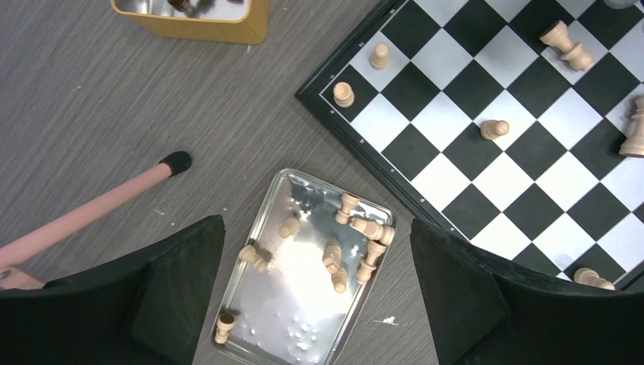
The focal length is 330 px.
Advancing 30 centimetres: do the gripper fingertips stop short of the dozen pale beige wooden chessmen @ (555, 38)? No
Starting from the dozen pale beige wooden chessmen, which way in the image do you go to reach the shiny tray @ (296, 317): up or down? Down
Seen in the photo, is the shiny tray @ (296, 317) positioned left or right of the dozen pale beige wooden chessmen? Left
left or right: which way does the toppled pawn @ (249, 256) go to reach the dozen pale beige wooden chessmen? Right
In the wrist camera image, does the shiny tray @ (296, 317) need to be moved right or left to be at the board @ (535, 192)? Right
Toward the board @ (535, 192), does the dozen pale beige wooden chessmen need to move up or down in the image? Down
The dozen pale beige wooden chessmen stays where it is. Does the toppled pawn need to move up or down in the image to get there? Up
